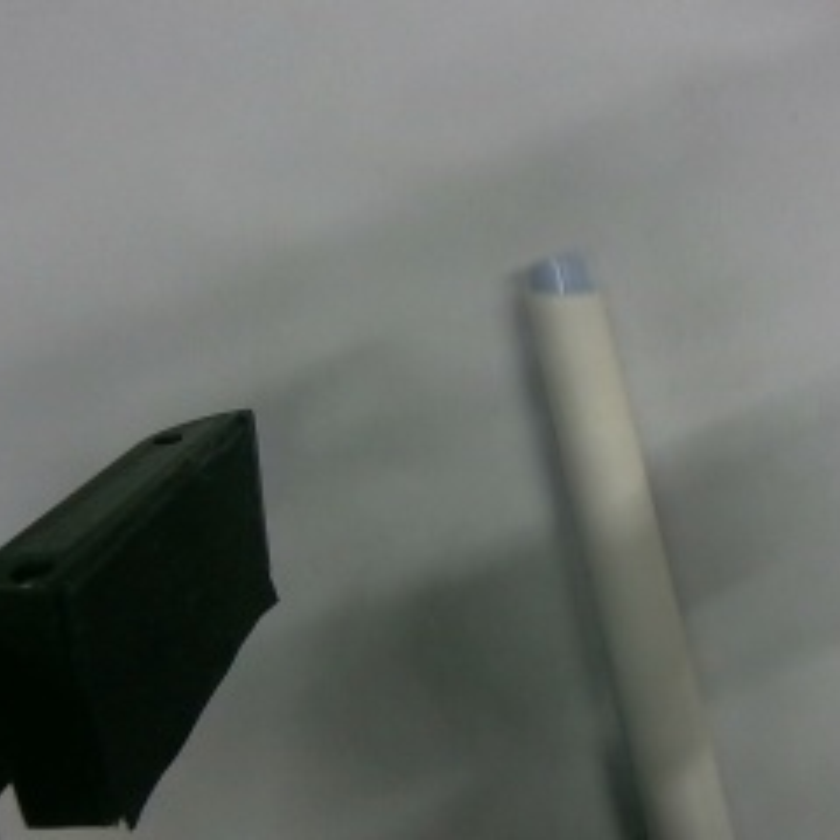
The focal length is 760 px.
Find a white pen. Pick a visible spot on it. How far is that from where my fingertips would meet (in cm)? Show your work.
Where the fingertips would meet: pixel (597, 472), depth ≈ 11.4 cm
White pen: pixel (614, 526), depth ≈ 12.9 cm
Forward = object depth - fingertip depth = 12.9 - 11.4 = 1.5 cm
Right of the fingertips ≈ 0.4 cm
Down from the fingertips ≈ 1.0 cm
Total distance = √(forward² + right² + down²) = √(1.5² + 0.4² + 1.0²) = 1.8 cm
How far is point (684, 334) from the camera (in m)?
0.14
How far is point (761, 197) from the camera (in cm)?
13.9
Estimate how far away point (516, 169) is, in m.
0.14
